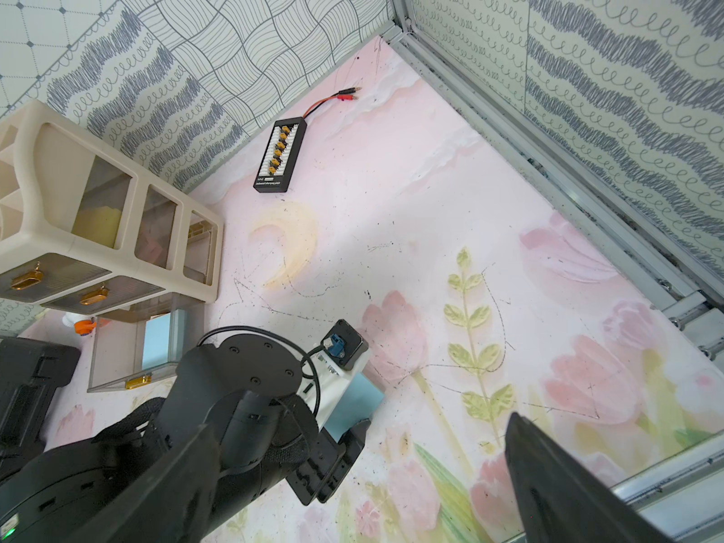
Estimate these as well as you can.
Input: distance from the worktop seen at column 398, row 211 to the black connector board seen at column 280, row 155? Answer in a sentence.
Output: Taking depth into account, the worktop seen at column 398, row 211 and the black connector board seen at column 280, row 155 are 26.3cm apart.
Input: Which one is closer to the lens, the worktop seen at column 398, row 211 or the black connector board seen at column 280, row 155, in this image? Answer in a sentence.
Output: Between the worktop seen at column 398, row 211 and the black connector board seen at column 280, row 155, the one closer to the camera is the worktop.
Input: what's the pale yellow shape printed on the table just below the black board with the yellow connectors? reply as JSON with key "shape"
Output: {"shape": "crescent moon"}
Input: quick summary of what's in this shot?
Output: A black robot arm is reaching over a pink floral table toward a white and light-blue item, with a cream drawer organizer on the left, a black connector board at the back and patterned panels around the edges.
